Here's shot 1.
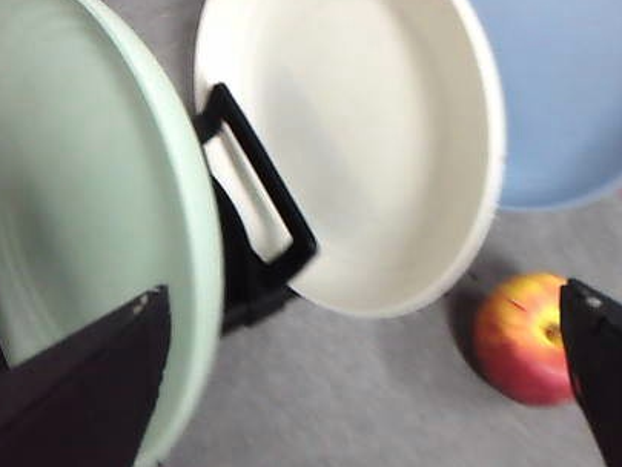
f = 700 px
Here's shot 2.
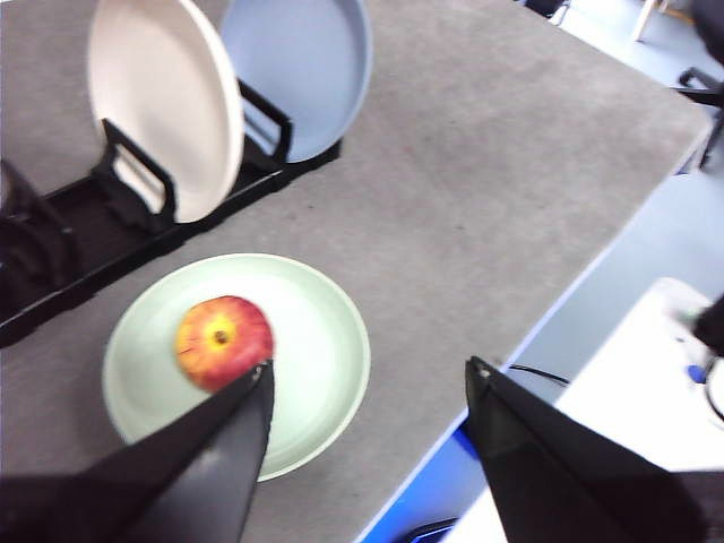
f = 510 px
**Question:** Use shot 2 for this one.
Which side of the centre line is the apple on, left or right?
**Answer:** left

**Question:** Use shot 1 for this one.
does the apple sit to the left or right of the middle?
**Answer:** right

